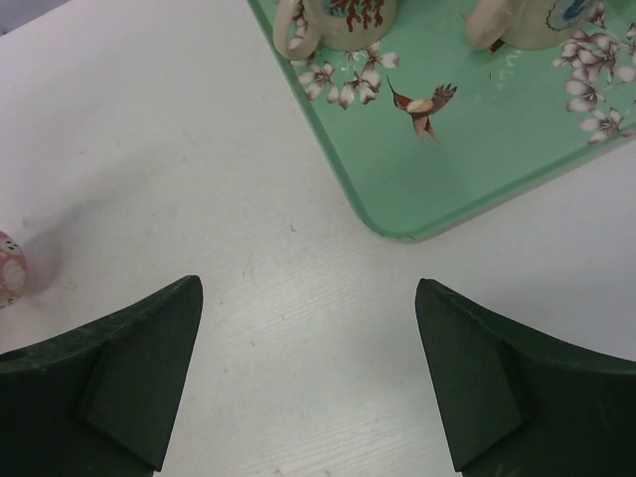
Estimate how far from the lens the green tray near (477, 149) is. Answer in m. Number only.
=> 0.359
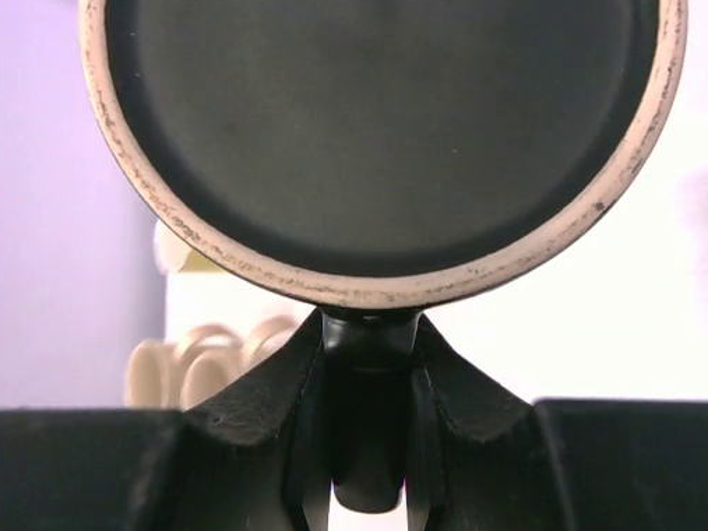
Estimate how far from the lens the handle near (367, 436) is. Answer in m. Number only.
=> 0.117
